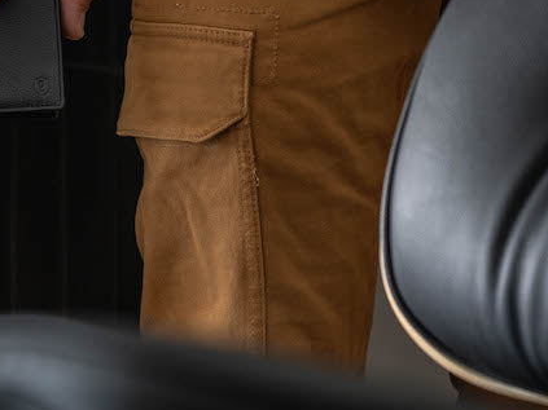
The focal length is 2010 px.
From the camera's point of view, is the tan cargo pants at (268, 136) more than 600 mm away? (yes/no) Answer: yes
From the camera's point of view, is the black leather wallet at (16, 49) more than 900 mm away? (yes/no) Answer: yes
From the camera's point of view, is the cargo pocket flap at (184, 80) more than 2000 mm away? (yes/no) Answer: no
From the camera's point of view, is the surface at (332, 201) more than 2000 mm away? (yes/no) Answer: no
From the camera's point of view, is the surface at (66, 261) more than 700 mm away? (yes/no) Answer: yes
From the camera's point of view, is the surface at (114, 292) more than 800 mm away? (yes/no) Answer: yes
